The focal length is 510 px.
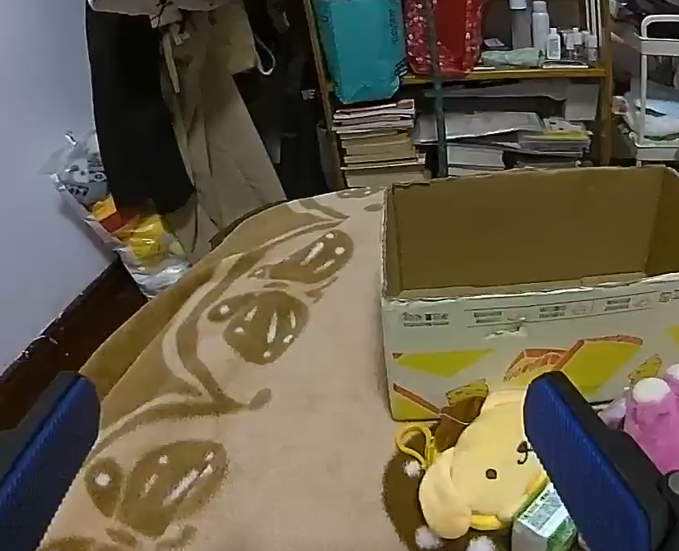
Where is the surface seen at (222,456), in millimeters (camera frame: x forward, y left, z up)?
(346, 83, -132)

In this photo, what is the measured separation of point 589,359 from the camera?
29.3 centimetres

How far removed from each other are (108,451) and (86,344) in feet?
3.217

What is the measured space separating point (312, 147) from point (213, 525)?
42.00 inches

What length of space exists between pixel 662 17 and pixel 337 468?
3.198ft

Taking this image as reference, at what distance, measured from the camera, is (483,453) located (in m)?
0.273

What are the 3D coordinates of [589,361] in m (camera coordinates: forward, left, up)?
(0.294, -0.160, -0.057)

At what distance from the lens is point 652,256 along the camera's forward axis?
0.392m

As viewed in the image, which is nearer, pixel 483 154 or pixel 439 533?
pixel 439 533

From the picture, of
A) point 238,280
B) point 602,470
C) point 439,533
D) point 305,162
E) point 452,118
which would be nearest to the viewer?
point 602,470

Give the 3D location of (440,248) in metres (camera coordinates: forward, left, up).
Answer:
(0.419, -0.084, 0.022)

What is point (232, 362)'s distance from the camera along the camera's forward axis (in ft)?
1.429

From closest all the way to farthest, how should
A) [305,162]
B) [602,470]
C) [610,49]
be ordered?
[602,470], [610,49], [305,162]

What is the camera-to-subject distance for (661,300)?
26.0 cm

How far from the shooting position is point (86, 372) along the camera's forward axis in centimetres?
52.4

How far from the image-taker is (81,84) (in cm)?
109.1

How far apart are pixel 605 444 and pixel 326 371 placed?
13.03 inches

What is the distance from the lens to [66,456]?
8.5cm

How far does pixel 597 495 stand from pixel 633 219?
0.381 m

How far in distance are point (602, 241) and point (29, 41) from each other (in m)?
1.199

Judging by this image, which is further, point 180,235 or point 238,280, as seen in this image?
point 180,235

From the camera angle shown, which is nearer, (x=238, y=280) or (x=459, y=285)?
(x=459, y=285)

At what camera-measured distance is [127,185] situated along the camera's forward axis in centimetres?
104.3
